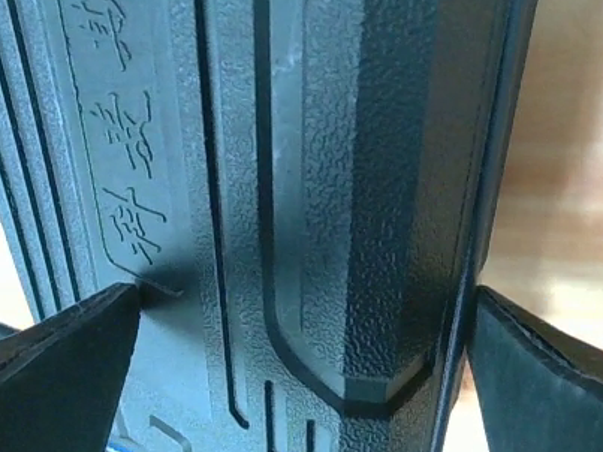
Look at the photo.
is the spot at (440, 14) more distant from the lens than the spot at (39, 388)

no

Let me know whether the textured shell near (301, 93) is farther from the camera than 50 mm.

yes

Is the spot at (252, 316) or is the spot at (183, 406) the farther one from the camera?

the spot at (183, 406)

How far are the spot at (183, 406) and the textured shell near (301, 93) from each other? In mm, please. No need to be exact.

101 mm

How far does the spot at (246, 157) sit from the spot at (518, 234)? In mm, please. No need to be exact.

85 mm

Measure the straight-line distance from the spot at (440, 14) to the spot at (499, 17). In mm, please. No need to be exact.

17 mm

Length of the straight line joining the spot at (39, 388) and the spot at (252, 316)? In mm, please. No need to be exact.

42 mm

